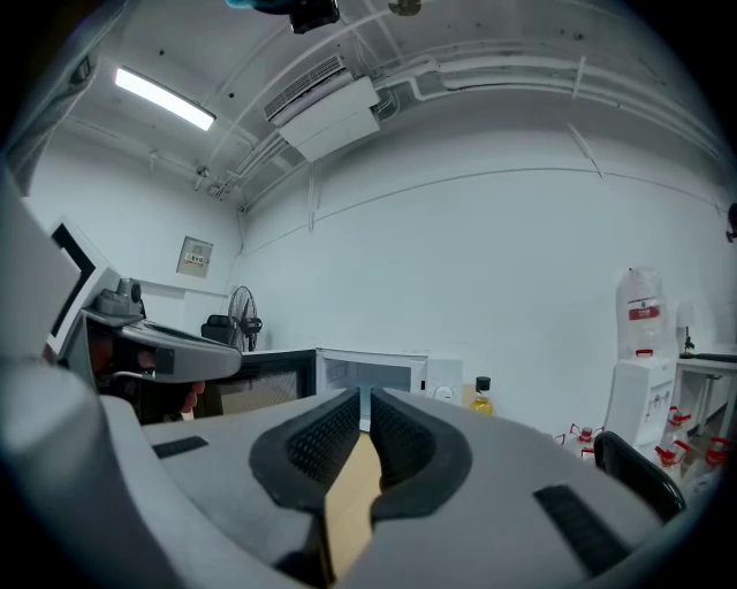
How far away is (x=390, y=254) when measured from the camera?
1144 mm

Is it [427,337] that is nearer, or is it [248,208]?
[427,337]

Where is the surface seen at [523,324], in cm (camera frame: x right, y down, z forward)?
(81.4, 14.3, 72.7)

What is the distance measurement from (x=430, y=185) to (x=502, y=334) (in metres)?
1.08

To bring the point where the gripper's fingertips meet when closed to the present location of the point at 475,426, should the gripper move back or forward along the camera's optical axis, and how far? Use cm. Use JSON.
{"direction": "back", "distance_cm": 5.2}

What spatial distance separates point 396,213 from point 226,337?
221.5cm

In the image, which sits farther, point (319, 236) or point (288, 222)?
point (288, 222)

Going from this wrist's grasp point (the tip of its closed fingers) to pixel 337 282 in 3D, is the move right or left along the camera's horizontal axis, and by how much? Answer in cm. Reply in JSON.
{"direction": "left", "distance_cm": 22.0}

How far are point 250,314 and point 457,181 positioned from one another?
201.7cm

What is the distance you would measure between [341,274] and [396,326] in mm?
577

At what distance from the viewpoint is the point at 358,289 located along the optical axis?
1.22 metres

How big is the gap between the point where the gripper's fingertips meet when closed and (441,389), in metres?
0.32

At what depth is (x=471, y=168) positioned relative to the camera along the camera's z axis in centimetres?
96.3

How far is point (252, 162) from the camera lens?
1.55 meters

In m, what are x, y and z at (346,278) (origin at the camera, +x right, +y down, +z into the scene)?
(-0.162, -0.139, 1.277)

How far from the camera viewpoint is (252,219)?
227.3cm

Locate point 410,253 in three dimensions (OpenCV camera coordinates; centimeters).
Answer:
(27.4, -28.4, 108.2)

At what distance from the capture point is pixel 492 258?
33.44 inches

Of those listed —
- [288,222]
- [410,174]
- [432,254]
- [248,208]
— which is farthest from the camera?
[248,208]

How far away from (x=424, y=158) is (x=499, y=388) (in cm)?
168.1

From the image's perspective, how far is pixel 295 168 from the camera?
1.72 m

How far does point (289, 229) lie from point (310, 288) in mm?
810

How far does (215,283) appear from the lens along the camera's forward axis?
2.04 meters

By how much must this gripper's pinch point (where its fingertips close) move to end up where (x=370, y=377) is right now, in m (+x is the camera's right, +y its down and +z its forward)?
(0.017, 0.298, 0.613)

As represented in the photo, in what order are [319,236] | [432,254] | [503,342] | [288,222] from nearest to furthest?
[503,342] < [432,254] < [319,236] < [288,222]

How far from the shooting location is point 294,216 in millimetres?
1737

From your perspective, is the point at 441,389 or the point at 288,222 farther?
the point at 288,222
